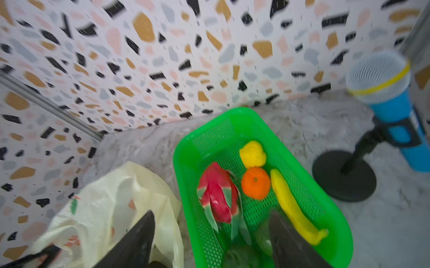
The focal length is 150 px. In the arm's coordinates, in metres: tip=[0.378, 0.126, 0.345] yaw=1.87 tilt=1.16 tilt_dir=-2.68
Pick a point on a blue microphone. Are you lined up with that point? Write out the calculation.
Blue microphone: at (381, 93)
Where the gripper would land if lowered straight down: (259, 245)
Error right in the image ≈ 0.181 m
Error up in the image ≈ 0.117 m
Image right, in the arm's axes = (cos(yaw), sin(yaw)) = (cos(1.87), sin(1.87)) = (-0.295, 0.956)
Image up, in the arm's axes = (-sin(yaw), cos(yaw)) = (-0.956, -0.295)
Move = error right × image right + error up × image up = 0.181 × (-0.295, 0.956) + 0.117 × (-0.956, -0.295) = (-0.165, 0.139) m
Goal = tip + move = (0.378, 0.126) + (-0.165, 0.139) = (0.213, 0.265) m
Length of the move = √((-0.165)² + 0.139²) = 0.216 m
Lined up (within 0.02 m)? 0.216 ≥ 0.02, so no
